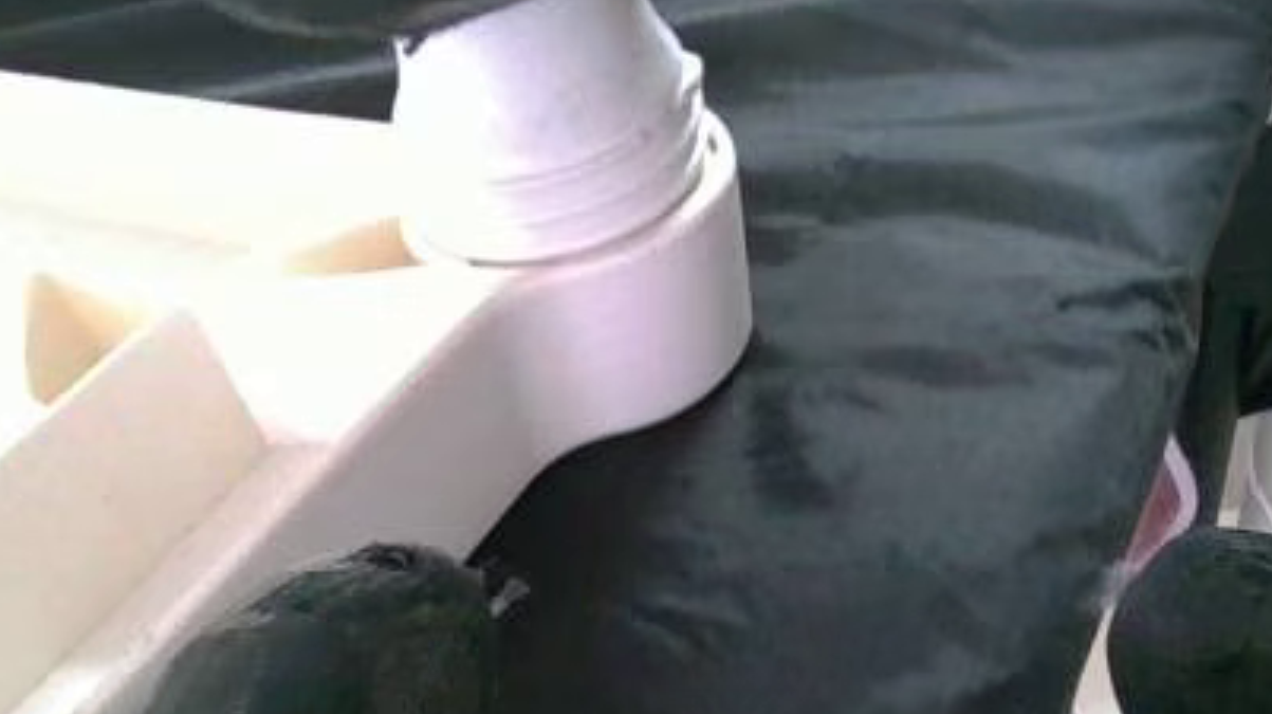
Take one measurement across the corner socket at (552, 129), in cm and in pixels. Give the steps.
Physical span ≈ 4.8 cm
Edges: (400, 175), (701, 85)
Apparent span = √((701 - 400)² + (175 - 85)²) = 314 px
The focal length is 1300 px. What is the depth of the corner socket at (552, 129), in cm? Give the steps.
Depth = focal length × physical span / apparent span = 1300 × 4.8 / 314 = 19.9 cm
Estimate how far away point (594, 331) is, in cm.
20.4
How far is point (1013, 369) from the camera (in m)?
0.218
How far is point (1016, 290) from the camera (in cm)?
23.4
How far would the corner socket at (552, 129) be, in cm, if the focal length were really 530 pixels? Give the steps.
Depth = focal length × physical span / apparent span = 530 × 4.8 / 314 = 8.1 cm
